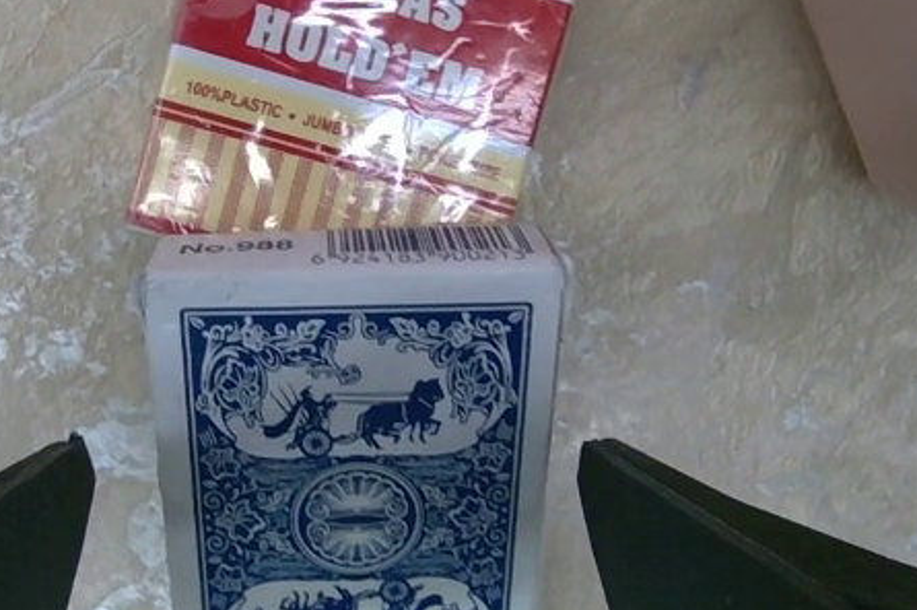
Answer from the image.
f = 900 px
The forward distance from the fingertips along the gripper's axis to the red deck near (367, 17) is 0.05 metres.
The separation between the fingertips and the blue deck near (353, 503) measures 0.01 metres.
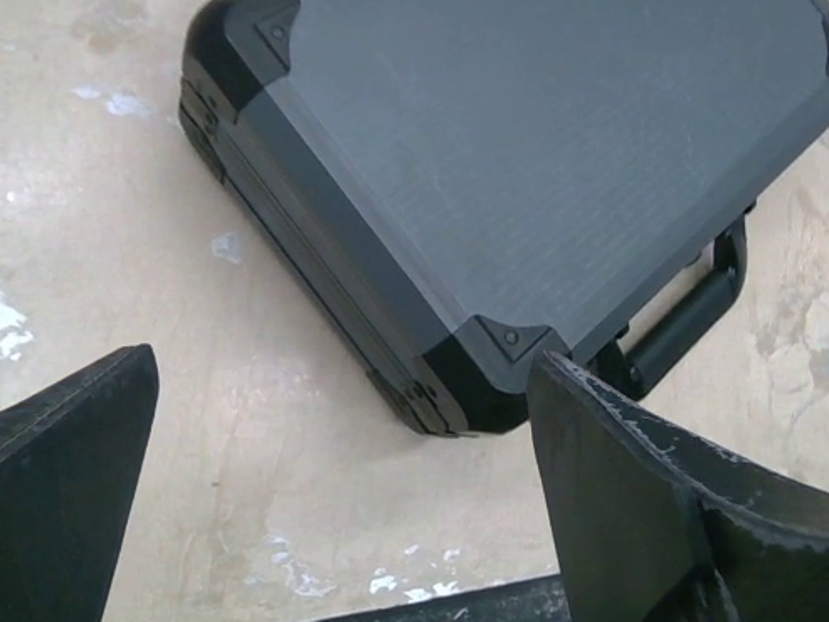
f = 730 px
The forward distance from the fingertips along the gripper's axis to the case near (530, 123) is 0.17 metres.
